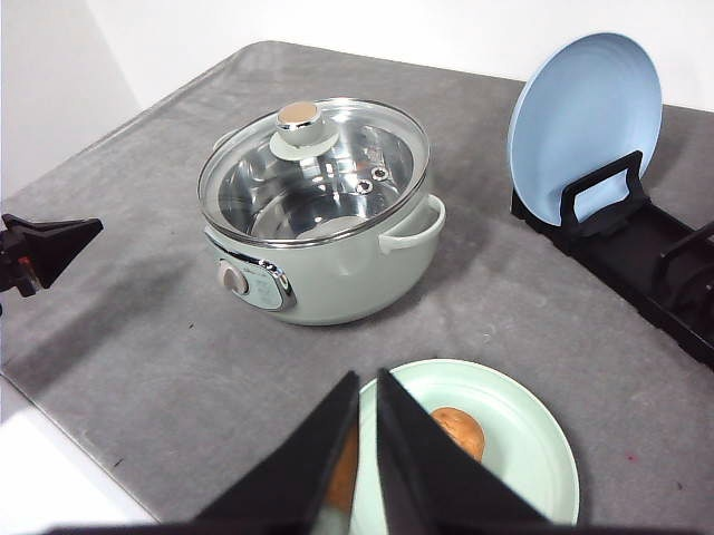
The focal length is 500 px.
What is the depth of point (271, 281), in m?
0.465
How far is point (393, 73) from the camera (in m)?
0.910
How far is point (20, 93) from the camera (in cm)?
131.0
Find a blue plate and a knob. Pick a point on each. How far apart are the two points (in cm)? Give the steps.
Blue plate: pixel (588, 110), depth: about 54.8 cm
Knob: pixel (231, 279), depth: about 48.6 cm
Offset across the image: about 41.1 cm
Depth offset = 54.8 - 48.6 = 6.2 cm
Straight-line distance = sqrt(offset across the image^2 + depth offset^2) = sqrt(41.1^2 + 6.2^2) = 41.6 cm
